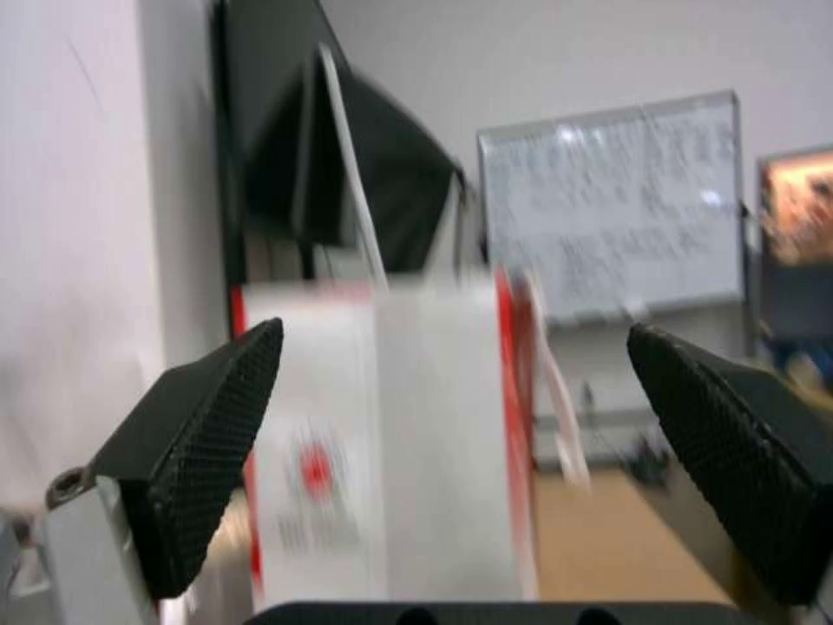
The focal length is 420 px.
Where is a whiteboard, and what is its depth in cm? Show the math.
Pixel: (614, 205)
Endpoints: (487, 229), (739, 194)
Size in pixels = sqrt((739 - 487)^2 + (229 - 194)^2) = 254 px
True size ≈ 143.2 cm
Distance from the camera = focal length * true size / size in pixels = 420 * 143.2 / 254 = 236.8 cm
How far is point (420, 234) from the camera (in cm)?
131.9
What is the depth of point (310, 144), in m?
1.06
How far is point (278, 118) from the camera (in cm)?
93.8
